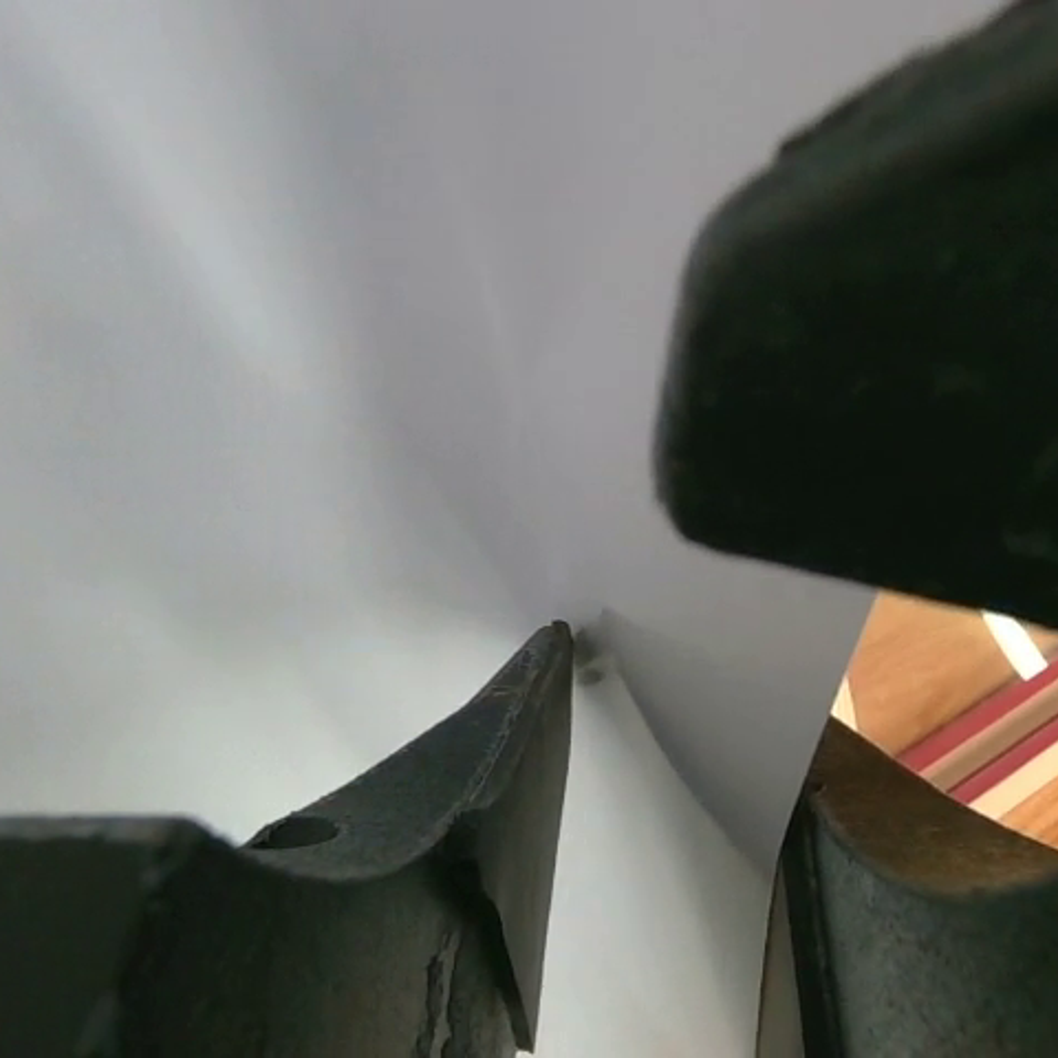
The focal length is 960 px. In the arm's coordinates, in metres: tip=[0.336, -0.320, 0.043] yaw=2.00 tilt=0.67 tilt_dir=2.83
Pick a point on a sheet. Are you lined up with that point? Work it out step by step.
Sheet: at (192, 276)
Where the gripper would land if lowered vertically: (593, 598)
Error right in the image ≈ -0.054 m
Error up in the image ≈ 0.058 m
Image right, in the arm's axes = (cos(yaw), sin(yaw)) = (cos(2.00), sin(2.00)) = (-0.416, 0.909)
Image up, in the arm's axes = (-sin(yaw), cos(yaw)) = (-0.909, -0.416)
Move = error right * image right + error up * image up = -0.054 * (-0.416, 0.909) + 0.058 * (-0.909, -0.416) = (-0.030, -0.073) m
Target = tip + move = (0.336, -0.320) + (-0.030, -0.073) = (0.306, -0.393) m
Distance to move = sqrt((-0.030)^2 + (-0.073)^2) = 0.079 m
Lined up (within 0.02 m)? 0.079 >= 0.02, so no
